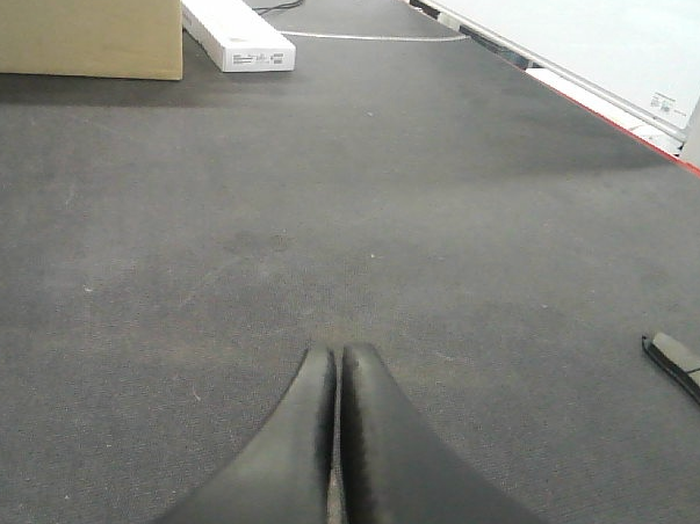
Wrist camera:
Prompt: Estimate how far from the lens the spot at pixel (274, 335) is. Give it in inches. Number only.
Response: 19.3

Prompt: Quick one: the spot at pixel (623, 356) nearer the lens than the spot at pixel (662, 233)? Yes or no?
Response: Yes

Prompt: depth from camera for the spot at pixel (424, 310)
Give it in inches. Number only.
Response: 21.6

Prompt: closest to cam between the spot at pixel (89, 244) and the spot at pixel (430, 245)?
Response: spot at pixel (89, 244)

